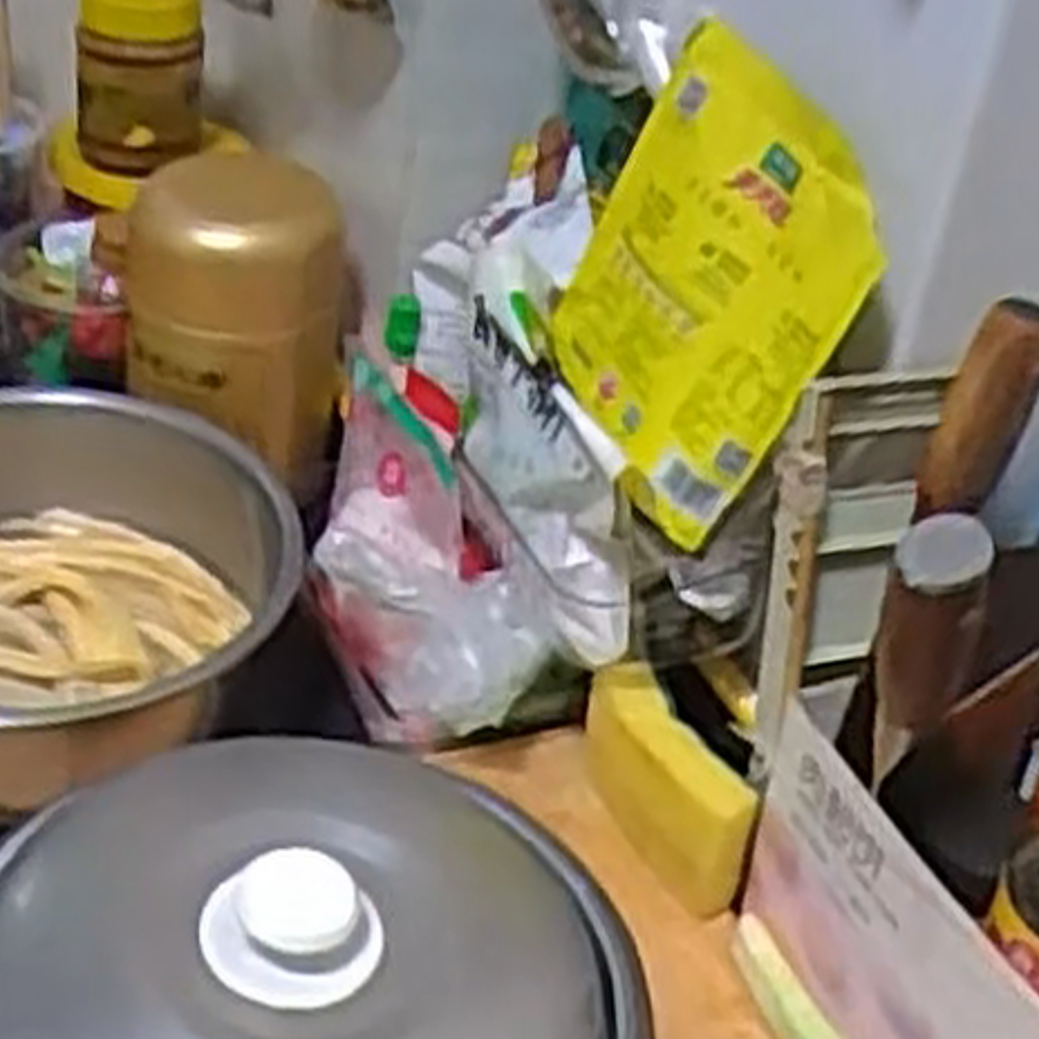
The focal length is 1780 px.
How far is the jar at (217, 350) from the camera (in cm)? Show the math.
Edge pixels: (251, 148), (298, 504)
Physical size ≈ 18.5 cm
Size in the image = sqrt((298 - 251)^2 + (504 - 148)^2) = 359 px
Distance from the camera = focal length * physical size / size in the image = 1780 * 18.5 / 359 = 91.7 cm
